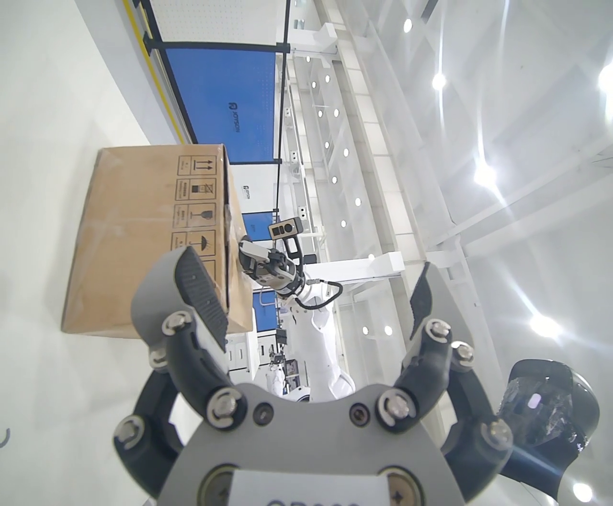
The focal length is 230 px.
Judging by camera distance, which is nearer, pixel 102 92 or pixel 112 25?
pixel 102 92

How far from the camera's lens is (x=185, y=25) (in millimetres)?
1662

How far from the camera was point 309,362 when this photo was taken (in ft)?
1.687

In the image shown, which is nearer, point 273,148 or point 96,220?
point 96,220

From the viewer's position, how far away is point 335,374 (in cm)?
51.8

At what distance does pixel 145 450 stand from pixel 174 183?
294mm

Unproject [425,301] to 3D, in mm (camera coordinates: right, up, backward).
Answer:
(47, -20, -95)

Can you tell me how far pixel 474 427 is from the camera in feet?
0.206

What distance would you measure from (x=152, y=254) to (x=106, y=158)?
158 millimetres

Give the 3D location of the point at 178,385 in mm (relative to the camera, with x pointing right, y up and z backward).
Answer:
(-41, -40, -67)

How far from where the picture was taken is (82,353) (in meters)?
0.235

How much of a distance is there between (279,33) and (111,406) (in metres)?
2.533

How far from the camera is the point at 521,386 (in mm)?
485

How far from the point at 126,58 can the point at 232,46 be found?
2.778 ft

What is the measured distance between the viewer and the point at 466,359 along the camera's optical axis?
75 millimetres

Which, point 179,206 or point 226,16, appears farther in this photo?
point 226,16

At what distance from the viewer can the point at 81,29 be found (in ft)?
0.794

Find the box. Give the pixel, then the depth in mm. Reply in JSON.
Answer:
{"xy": [139, 229], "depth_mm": 255}
